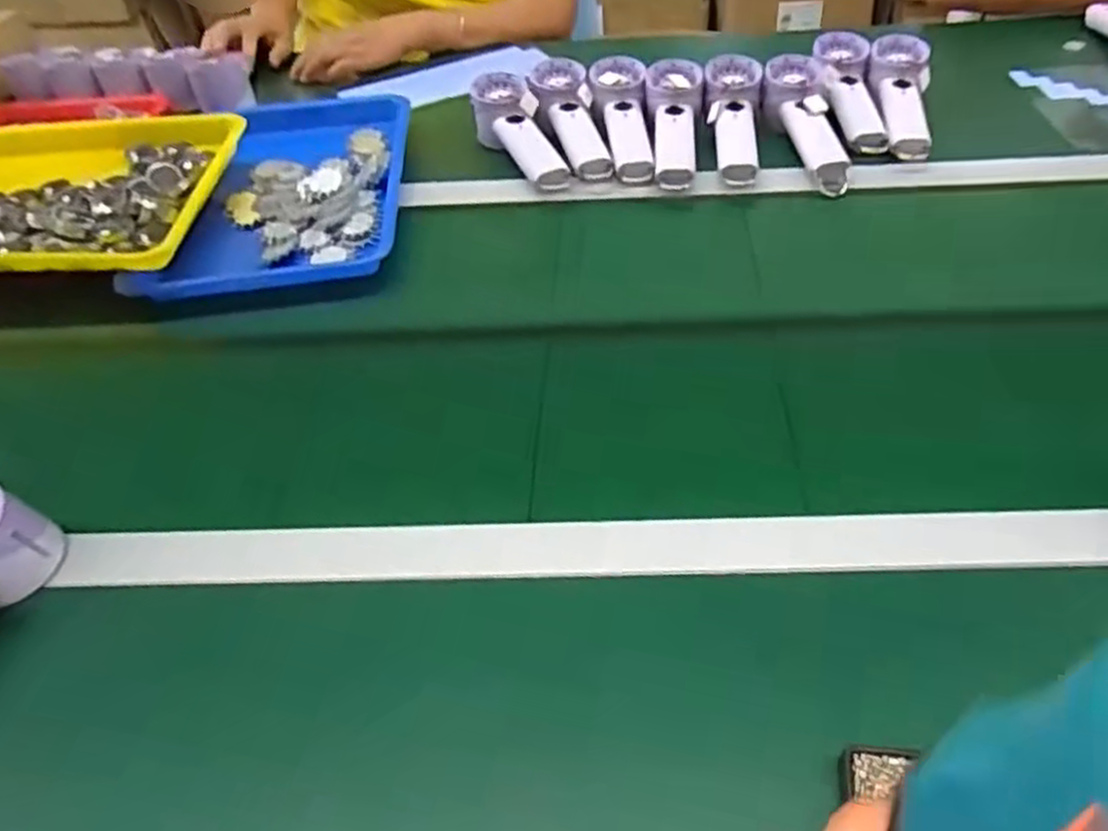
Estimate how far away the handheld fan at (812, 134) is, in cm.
82.2
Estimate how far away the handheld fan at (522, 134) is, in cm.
81.8
